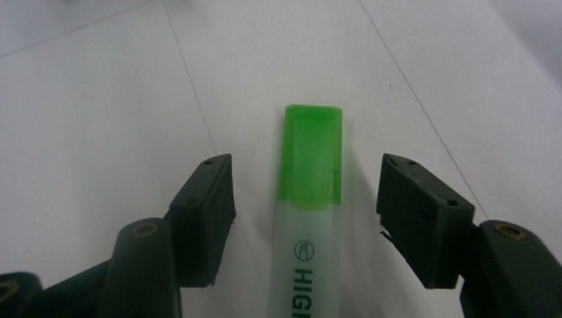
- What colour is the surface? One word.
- White
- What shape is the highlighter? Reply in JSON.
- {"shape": "long and narrow with a blunt end"}
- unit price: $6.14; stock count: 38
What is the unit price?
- It's $6.14
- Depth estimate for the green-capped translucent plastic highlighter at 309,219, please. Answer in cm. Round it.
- 10 cm.
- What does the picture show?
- A highlighter with a green end and a translucent body lies on a pale surface between two black gripper fingers.
